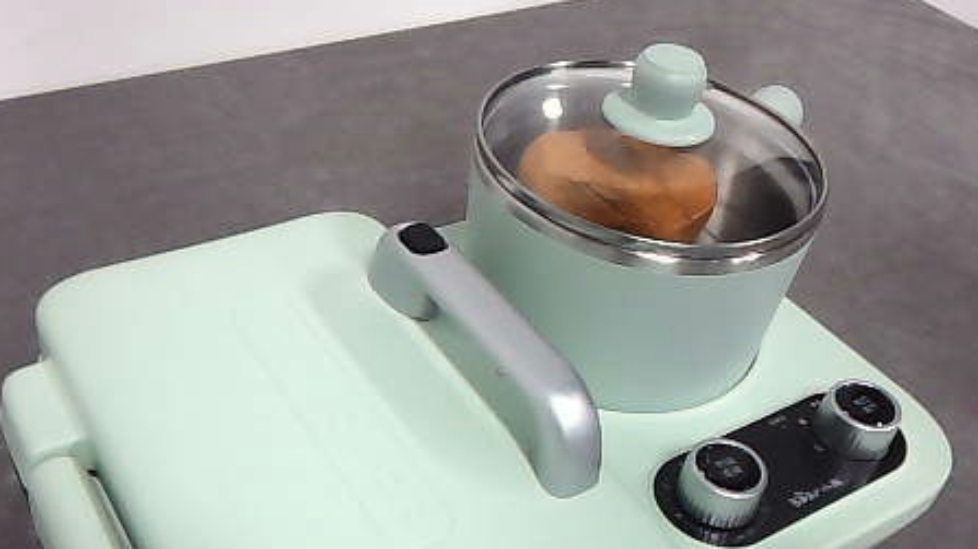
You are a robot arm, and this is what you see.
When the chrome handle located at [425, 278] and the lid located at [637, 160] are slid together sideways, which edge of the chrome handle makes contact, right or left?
right
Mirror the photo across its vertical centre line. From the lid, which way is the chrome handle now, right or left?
right
